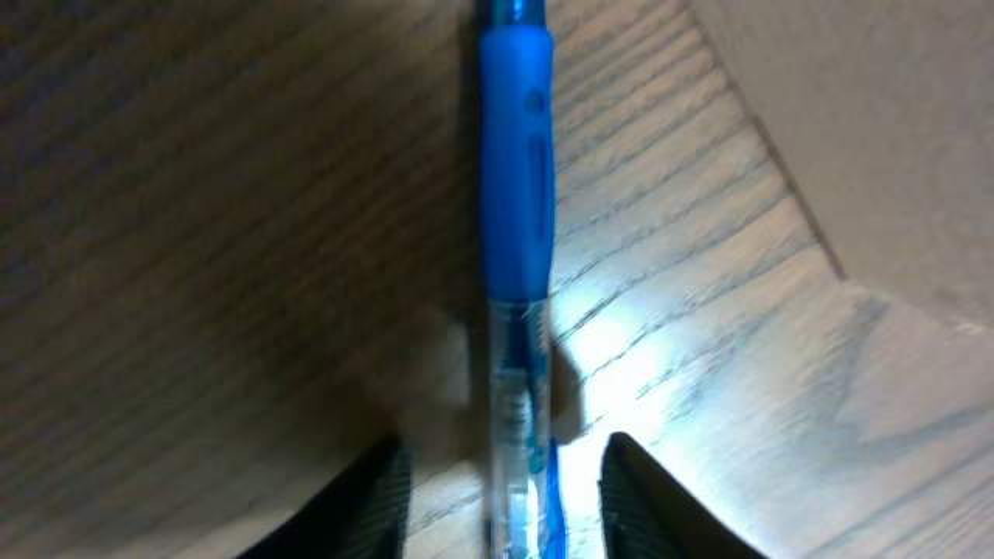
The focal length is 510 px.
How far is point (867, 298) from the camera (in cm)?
11.1
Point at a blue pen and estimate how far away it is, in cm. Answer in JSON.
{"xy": [516, 41], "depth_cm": 7.2}
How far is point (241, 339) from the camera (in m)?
0.083
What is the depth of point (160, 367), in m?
0.082
